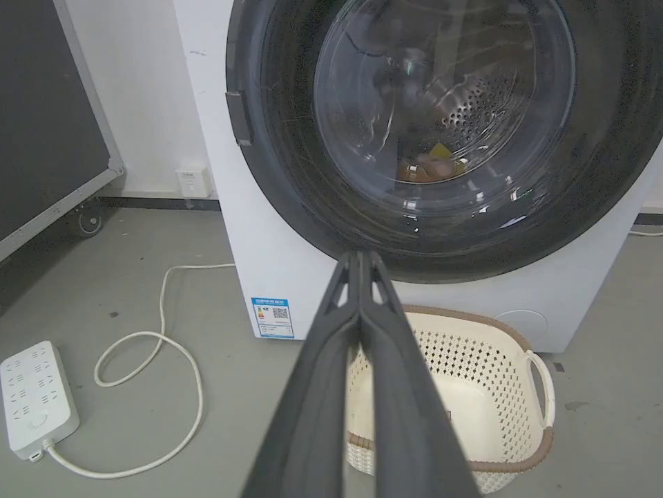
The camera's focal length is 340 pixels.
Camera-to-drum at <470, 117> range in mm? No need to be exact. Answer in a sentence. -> The drum at <470, 117> is at a depth of 426 mm.
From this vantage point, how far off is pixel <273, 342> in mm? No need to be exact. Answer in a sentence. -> From the viewpoint of this photo, pixel <273, 342> is 736 mm away.
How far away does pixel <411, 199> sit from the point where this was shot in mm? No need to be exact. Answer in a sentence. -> From where the picture was taken, pixel <411, 199> is about 503 mm away.
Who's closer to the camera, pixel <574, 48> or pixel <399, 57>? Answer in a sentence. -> Between pixel <574, 48> and pixel <399, 57>, the one more in the foreground is pixel <574, 48>.
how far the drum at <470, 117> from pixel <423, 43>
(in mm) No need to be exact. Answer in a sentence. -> The 3D distance between the drum at <470, 117> and pixel <423, 43> comes to 112 mm.
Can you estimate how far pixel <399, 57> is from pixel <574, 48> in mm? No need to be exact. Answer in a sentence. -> A straight line from pixel <574, 48> to pixel <399, 57> would be 193 mm long.
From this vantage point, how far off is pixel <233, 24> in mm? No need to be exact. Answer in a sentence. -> Relative to the camera, pixel <233, 24> sits at a depth of 361 mm.
